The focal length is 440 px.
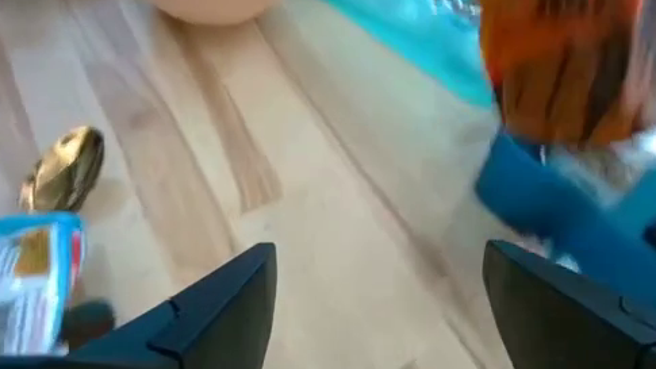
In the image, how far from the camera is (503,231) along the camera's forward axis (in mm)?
304

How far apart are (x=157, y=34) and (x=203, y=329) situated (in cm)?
35.4

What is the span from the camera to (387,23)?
15.23 inches

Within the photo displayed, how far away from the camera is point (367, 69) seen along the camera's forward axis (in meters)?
0.376

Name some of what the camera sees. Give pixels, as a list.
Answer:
- packet (563, 46)

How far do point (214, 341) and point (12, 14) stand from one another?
40.2 cm

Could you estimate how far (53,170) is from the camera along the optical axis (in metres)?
0.261

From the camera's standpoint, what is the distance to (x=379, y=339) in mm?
253

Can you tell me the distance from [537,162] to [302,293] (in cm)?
15.9

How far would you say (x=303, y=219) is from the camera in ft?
0.950

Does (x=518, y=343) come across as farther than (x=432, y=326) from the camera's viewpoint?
No

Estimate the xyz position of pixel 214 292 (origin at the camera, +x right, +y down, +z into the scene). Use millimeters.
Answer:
(-20, 19, 78)

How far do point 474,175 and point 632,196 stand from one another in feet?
0.440

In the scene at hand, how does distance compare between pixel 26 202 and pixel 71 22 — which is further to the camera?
pixel 71 22

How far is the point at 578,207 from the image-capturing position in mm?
253

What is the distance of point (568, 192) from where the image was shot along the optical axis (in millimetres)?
251

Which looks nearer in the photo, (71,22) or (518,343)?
(518,343)

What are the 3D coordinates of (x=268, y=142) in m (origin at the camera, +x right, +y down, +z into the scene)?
(-0.042, -0.030, 0.320)
